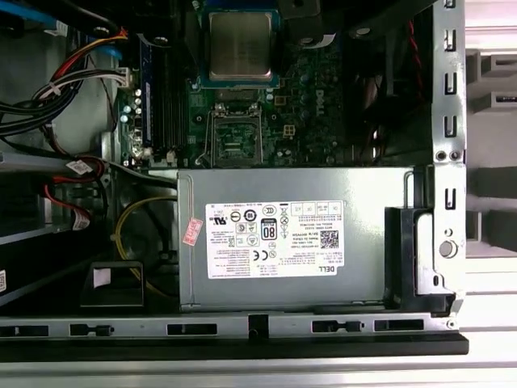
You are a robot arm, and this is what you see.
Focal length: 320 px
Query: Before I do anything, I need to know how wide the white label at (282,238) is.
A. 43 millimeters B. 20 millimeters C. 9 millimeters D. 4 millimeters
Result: A. 43 millimeters
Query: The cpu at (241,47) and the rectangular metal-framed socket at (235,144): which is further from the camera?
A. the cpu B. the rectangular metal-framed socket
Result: B. the rectangular metal-framed socket
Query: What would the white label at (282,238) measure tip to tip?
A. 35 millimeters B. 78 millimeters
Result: B. 78 millimeters
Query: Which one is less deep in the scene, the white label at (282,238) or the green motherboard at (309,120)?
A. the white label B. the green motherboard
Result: A. the white label
